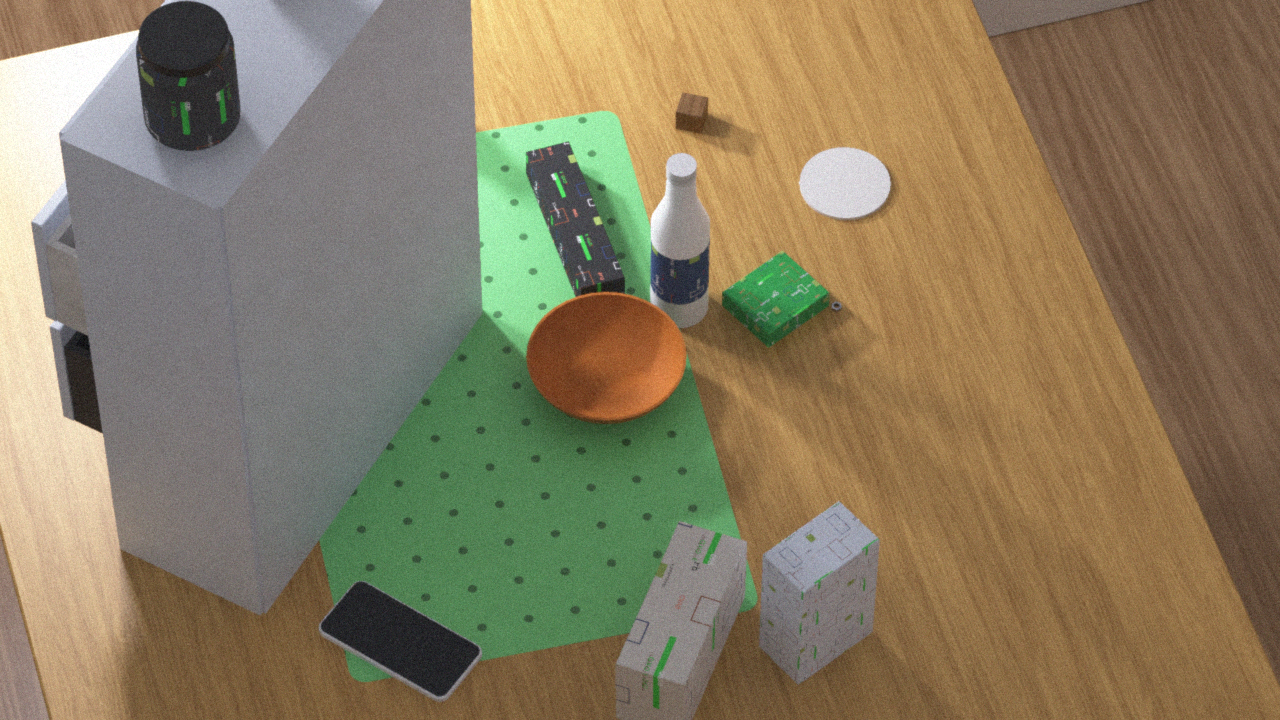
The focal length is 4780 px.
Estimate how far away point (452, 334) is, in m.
4.902
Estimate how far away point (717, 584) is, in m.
4.640
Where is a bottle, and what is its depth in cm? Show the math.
Pixel: (680, 247)
Edge pixels: (651, 240), (709, 240)
Apparent size = 709 − 651 = 58 px
Real size ≈ 5.9 cm
Distance from the camera = focal length × real size ÷ apparent size = 4780 × 5.9 ÷ 58 = 486.2 cm
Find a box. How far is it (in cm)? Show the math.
Pixel: (573, 220)
Edge pixels: (550, 232), (598, 213)
Apparent size = √((598 − 550)² + (232 − 213)²) = 52 px
Real size ≈ 5.4 cm
Distance from the camera = focal length × real size ÷ apparent size = 4780 × 5.4 ÷ 52 = 496.4 cm
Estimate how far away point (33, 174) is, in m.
5.069
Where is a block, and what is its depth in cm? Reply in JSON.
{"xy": [691, 113], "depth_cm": 508.5}
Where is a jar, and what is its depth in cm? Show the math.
Pixel: (188, 76)
Edge pixels: (139, 80), (236, 71)
Apparent size = √((236 − 139)² + (80 − 71)²) = 97 px
Real size ≈ 8.5 cm
Distance from the camera = focal length × real size ÷ apparent size = 4780 × 8.5 ÷ 97 = 418.9 cm
